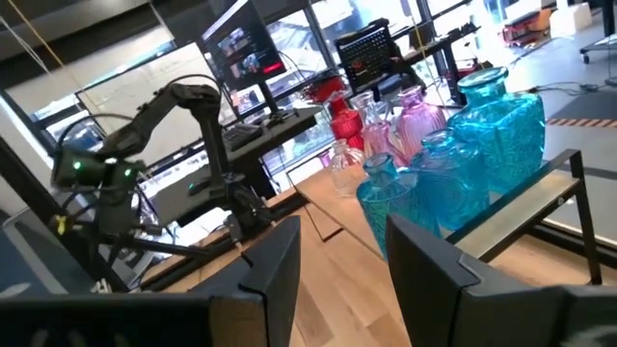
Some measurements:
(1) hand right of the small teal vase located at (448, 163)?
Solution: No
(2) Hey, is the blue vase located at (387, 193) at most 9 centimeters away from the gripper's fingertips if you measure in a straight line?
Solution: No
